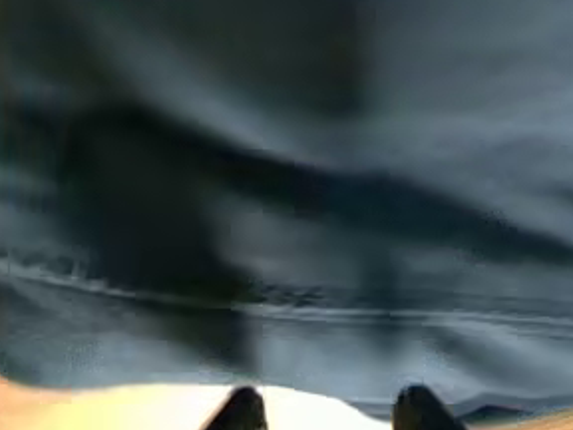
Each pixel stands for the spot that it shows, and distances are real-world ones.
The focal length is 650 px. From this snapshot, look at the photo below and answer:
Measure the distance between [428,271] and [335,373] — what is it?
3.5cm

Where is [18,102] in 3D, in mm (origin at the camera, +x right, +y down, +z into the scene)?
(-42, -18, 104)

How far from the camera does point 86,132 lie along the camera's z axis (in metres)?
0.109

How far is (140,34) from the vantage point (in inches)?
3.91

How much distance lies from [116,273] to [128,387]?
0.105 feet

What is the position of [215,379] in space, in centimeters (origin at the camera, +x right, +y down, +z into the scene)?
(-1.6, 3.7, 15.0)

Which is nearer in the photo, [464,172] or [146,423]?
[464,172]

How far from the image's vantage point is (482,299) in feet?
0.500

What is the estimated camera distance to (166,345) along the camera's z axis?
0.139 metres

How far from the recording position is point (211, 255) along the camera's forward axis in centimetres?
12.8

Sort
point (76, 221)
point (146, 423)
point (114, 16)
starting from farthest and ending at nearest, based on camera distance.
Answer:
point (146, 423) > point (76, 221) > point (114, 16)

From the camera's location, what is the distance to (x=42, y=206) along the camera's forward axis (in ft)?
0.379

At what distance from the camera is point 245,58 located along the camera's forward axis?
104 millimetres

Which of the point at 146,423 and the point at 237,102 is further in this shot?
the point at 146,423

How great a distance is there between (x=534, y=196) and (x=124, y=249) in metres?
0.087

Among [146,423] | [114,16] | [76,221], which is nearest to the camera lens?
[114,16]

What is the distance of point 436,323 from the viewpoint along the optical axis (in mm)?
154

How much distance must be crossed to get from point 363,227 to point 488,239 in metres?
0.032

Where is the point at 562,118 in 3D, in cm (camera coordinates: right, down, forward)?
(5.5, -1.9, 12.5)

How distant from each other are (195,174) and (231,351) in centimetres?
4.6

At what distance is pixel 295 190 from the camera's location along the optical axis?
0.125 m

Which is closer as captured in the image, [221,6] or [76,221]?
[221,6]

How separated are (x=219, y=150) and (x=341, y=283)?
4.3 cm
